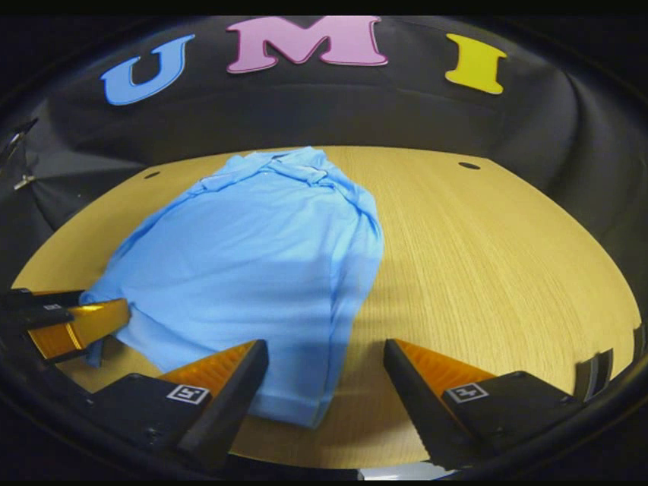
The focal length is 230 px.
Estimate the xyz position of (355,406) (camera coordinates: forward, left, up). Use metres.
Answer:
(0.106, -0.020, -0.115)

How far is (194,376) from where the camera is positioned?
78mm

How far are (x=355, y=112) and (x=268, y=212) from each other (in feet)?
1.46

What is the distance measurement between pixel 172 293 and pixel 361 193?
0.27 m

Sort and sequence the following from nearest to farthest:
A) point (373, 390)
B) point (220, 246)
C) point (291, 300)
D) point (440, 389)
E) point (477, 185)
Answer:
1. point (440, 389)
2. point (373, 390)
3. point (291, 300)
4. point (220, 246)
5. point (477, 185)

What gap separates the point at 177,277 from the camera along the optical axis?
0.646ft

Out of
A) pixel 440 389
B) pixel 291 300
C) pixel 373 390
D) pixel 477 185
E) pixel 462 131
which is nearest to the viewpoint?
pixel 440 389

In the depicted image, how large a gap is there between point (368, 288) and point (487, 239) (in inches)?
7.41

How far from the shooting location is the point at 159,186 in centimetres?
46.7

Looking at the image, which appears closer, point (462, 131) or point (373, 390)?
point (373, 390)

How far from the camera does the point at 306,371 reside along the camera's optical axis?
127 mm

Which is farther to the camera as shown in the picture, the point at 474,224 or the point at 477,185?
the point at 477,185

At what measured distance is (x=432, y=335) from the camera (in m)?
0.15

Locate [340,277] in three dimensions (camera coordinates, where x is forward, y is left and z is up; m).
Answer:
(0.196, -0.014, -0.033)

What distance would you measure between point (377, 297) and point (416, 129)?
1.951ft

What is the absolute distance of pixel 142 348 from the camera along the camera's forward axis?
124 mm

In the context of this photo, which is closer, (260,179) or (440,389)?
(440,389)

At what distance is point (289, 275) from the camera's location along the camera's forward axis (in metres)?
0.20

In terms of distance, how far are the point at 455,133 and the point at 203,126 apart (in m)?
0.75

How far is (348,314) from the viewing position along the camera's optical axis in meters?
0.16

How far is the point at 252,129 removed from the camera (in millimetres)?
567

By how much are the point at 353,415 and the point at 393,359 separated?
5.0 cm

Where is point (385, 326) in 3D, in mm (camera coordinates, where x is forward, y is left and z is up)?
(158, -47, -70)
